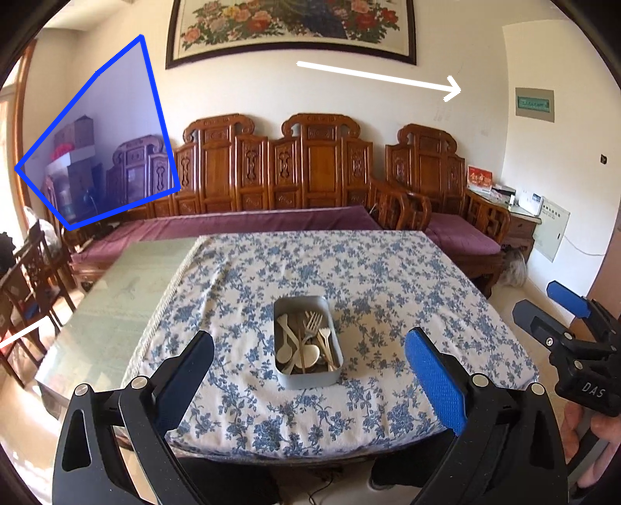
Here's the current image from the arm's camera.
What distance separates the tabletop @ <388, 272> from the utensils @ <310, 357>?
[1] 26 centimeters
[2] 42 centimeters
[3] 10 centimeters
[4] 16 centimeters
[2] 42 centimeters

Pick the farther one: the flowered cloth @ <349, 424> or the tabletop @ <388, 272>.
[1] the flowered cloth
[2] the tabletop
[2] the tabletop

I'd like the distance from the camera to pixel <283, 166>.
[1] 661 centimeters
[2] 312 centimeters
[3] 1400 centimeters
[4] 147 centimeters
[4] 147 centimeters

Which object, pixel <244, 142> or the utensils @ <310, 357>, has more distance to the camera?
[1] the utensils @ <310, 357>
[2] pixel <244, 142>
[2] pixel <244, 142>

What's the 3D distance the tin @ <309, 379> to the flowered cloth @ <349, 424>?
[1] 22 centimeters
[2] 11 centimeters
[2] 11 centimeters

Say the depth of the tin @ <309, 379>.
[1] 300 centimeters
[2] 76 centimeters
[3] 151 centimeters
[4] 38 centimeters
[4] 38 centimeters

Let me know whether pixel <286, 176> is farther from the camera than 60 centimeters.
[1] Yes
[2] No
[1] Yes

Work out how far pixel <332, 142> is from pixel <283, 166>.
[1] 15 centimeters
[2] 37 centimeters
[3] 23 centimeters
[2] 37 centimeters

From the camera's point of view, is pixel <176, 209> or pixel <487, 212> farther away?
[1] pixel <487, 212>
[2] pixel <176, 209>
[2] pixel <176, 209>

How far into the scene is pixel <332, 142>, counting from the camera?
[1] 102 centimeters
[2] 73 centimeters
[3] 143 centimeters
[3] 143 centimeters

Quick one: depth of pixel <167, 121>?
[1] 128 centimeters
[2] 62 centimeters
[1] 128 centimeters

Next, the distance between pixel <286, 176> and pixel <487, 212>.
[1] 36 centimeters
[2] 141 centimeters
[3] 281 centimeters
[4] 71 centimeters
[2] 141 centimeters

